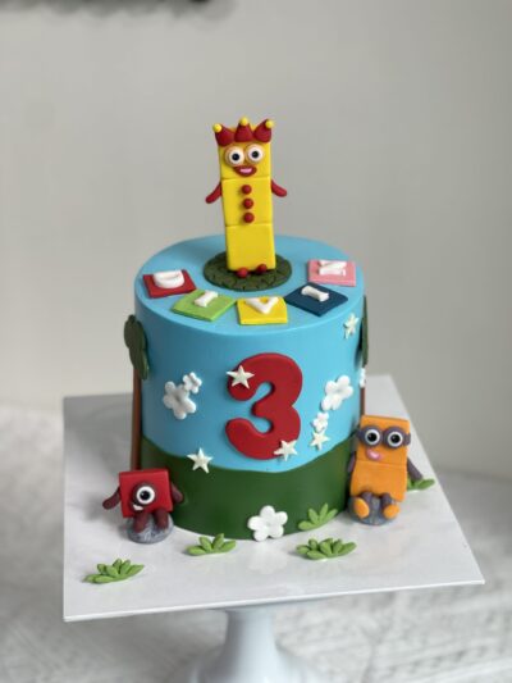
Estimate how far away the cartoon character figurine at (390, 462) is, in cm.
87.3
